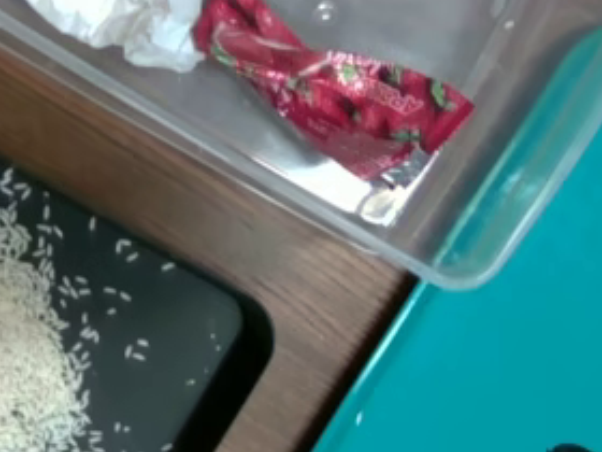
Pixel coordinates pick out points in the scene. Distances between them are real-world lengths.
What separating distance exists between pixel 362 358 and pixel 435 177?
10.3 centimetres

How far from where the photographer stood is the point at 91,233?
1.123 ft

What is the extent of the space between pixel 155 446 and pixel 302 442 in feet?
0.257

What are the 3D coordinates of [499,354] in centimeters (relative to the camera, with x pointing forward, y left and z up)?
(39.2, -10.5, -6.9)

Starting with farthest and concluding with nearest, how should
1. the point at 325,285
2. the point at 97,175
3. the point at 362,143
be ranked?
the point at 325,285 → the point at 97,175 → the point at 362,143

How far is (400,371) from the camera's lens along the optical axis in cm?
38.1

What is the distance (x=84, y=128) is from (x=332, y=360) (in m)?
0.177

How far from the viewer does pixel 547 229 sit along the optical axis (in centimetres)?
39.0

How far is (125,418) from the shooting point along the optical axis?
0.355 metres

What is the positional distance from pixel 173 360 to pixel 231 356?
0.099ft

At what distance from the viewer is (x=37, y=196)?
33.5cm

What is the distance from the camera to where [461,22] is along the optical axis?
37.1 centimetres

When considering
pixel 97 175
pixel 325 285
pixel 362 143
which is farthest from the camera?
pixel 325 285

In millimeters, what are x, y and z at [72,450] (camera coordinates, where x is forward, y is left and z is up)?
(351, 119, -117)

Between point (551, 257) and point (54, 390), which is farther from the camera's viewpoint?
point (551, 257)

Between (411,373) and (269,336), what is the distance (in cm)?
7.9

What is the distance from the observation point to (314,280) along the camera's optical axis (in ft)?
1.217

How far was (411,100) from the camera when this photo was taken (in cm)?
30.9

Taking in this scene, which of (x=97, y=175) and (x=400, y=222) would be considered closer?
(x=97, y=175)

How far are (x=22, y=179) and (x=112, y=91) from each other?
0.209ft

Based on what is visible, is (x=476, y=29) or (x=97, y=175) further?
(x=476, y=29)

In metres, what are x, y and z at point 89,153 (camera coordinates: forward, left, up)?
(0.341, 0.107, 0.036)

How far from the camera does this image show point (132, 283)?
349mm
